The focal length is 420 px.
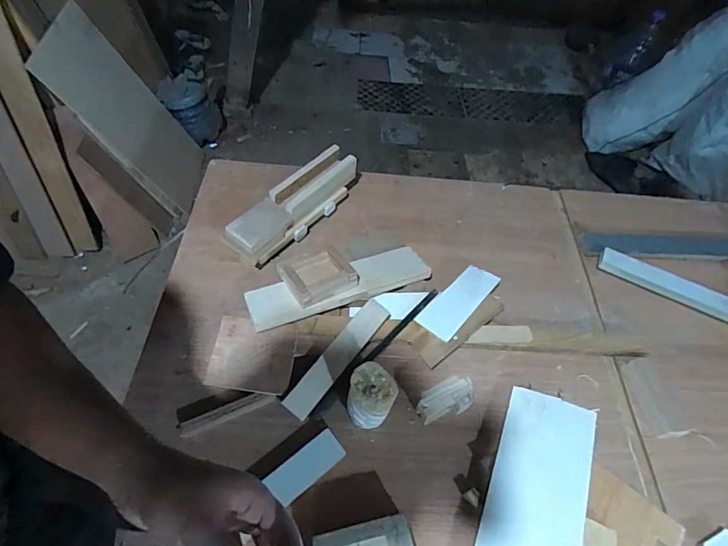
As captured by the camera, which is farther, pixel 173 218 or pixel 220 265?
pixel 173 218

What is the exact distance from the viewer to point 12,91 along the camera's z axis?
1.323 m

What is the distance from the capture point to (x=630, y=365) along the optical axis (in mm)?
725

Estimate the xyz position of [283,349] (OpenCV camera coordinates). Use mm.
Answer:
(-130, 122, 674)

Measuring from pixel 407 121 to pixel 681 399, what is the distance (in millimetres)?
1935

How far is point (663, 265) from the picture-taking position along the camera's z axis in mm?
859

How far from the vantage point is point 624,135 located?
85.39 inches

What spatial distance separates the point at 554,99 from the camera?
2.515 m

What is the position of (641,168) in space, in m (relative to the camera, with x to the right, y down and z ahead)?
(1.366, -0.515, 2.117)

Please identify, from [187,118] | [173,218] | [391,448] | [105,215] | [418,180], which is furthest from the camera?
[187,118]

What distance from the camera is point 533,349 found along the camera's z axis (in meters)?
0.727

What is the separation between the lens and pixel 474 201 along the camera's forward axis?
3.033 feet

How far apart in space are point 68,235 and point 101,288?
0.858ft

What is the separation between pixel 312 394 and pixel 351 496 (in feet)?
0.495

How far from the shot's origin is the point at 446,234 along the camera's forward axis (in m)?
0.868

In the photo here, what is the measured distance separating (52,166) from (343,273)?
4.535 feet

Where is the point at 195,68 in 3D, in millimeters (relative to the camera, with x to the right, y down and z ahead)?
(-1012, -1229, 2498)

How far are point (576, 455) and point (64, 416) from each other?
0.610 m

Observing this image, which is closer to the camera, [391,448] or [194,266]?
[391,448]

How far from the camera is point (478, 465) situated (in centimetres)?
60.9

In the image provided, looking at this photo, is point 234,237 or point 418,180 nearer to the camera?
point 234,237

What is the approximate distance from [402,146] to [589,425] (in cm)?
177.8

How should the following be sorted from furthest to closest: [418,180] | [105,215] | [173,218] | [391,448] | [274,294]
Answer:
[173,218]
[105,215]
[418,180]
[274,294]
[391,448]
